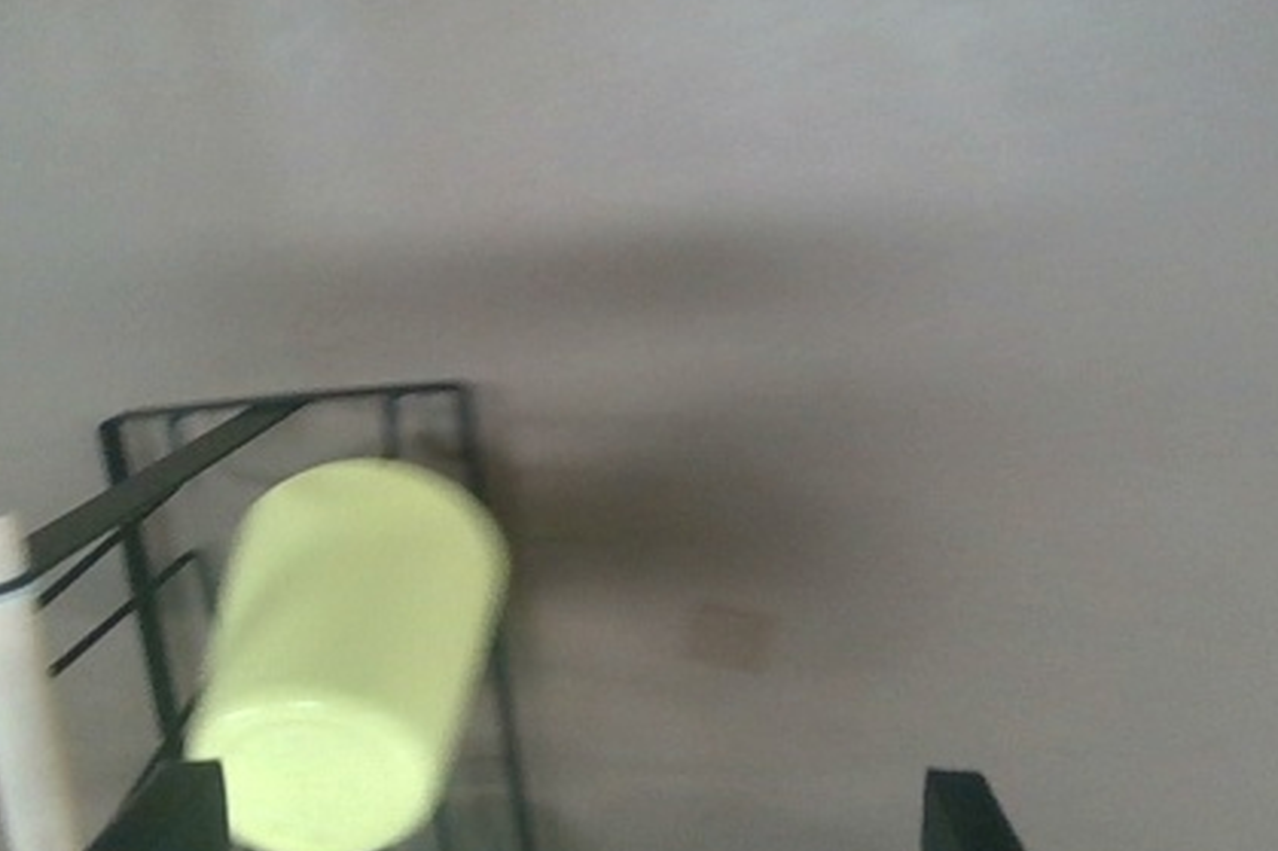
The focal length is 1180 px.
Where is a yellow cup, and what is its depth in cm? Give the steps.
Position in the image: (367, 571)
Edge pixels: (216, 628), (470, 692)
Span in the image = √((470 - 216)² + (692 - 628)²) = 262 px
Real span ≈ 6.4 cm
Distance from the camera = focal length × real span / span in the image = 1180 × 6.4 / 262 = 28.8 cm
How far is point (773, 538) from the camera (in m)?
0.412
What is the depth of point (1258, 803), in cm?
41.9
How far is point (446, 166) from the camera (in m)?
0.394
